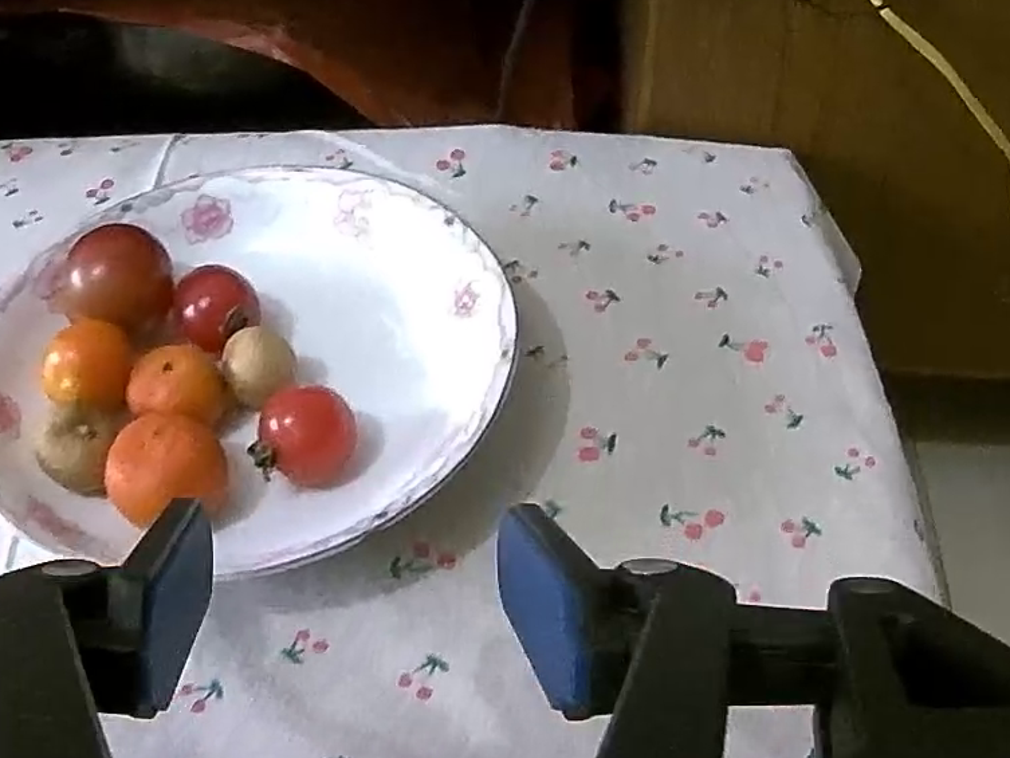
Determine whether the red tomato near [307, 434] is narrower than 40 millimeters. (Y/N)
Y.
Measure how far the white floral plate near [408, 199] and the cherry-print cloth near [690, 360] are from each other.
Straight line: 114 millimeters.
Figure out whether the red tomato near [307, 434] or the white floral plate near [408, 199] is nearer the camera.
the red tomato
